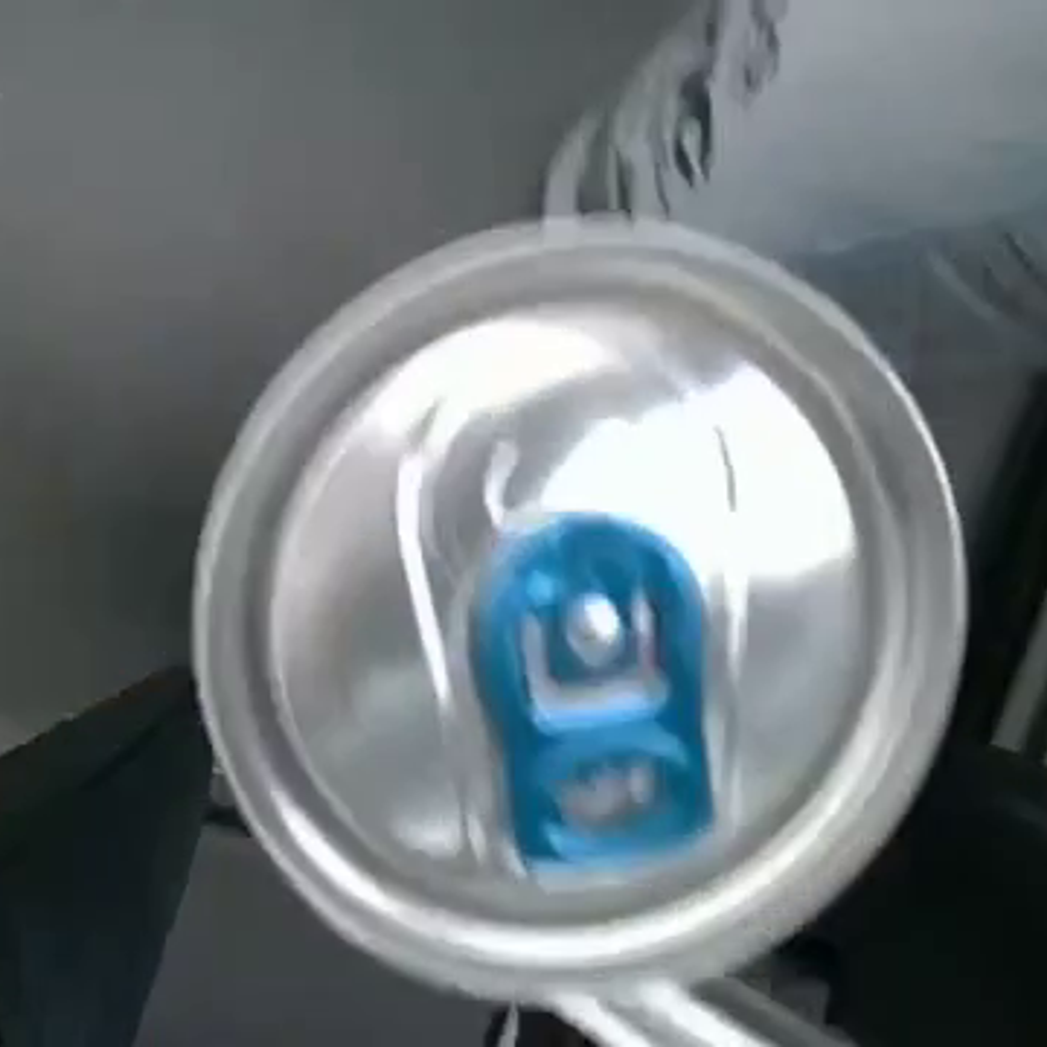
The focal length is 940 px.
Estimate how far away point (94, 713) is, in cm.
8.8
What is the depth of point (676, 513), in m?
0.067
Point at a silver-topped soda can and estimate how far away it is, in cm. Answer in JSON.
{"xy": [583, 600], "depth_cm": 6.7}
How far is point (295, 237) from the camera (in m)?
0.187
